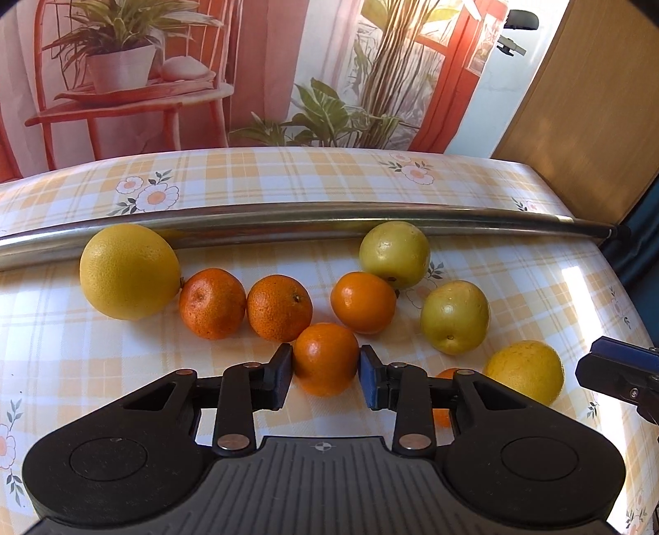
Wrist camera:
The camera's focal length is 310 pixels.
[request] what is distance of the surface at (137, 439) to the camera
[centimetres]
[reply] Close to 5.4 centimetres.
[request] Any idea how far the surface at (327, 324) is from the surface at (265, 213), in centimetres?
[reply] About 9.2 centimetres, straight-line.
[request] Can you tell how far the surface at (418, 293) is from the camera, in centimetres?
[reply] About 22.0 centimetres from the camera.
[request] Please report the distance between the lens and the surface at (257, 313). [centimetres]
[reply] Approximately 15.7 centimetres.
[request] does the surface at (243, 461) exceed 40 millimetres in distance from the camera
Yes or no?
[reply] Yes.
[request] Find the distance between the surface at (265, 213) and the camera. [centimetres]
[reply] 19.9 centimetres, roughly.
